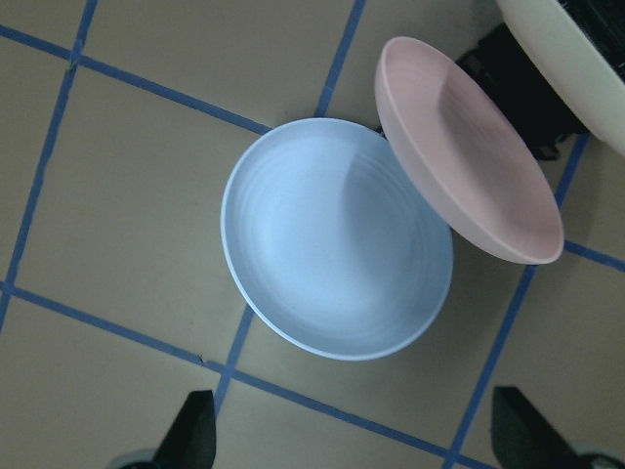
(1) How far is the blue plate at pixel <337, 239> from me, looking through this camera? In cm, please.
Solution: 41.0 centimeters
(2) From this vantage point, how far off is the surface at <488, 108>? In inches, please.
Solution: 15.7 inches
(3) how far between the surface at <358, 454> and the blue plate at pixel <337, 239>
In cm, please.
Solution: 22.9 centimeters
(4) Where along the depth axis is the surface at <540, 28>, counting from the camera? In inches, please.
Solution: 10.0 inches
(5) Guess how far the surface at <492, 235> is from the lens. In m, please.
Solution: 0.280 meters
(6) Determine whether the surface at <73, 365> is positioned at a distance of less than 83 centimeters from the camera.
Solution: yes
